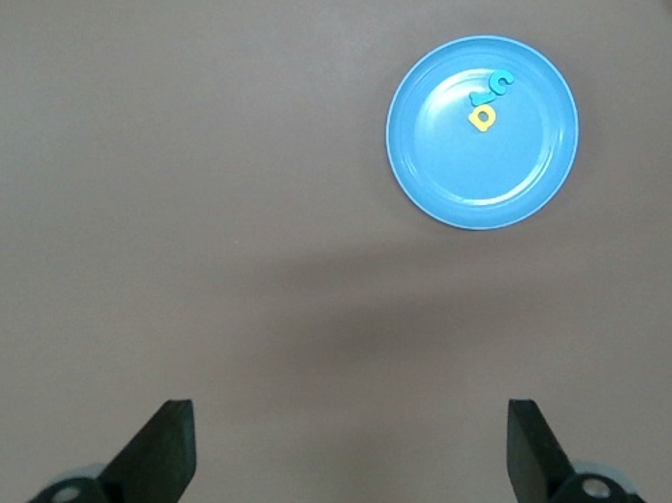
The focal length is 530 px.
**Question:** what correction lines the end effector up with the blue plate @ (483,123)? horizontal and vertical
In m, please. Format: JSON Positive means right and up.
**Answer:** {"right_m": 0.111, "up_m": 0.119}

